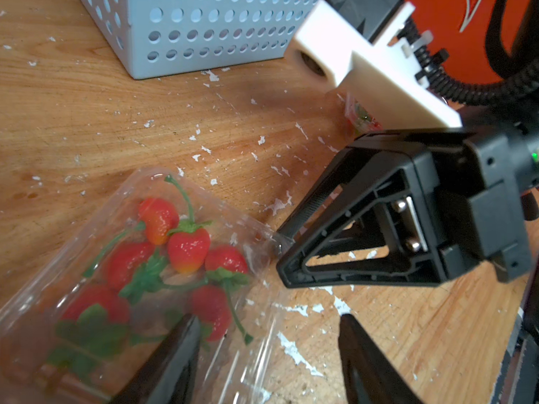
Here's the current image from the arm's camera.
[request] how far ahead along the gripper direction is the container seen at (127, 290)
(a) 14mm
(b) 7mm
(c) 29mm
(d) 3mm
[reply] (c)
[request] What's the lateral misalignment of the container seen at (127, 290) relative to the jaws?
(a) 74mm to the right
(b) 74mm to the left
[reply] (b)
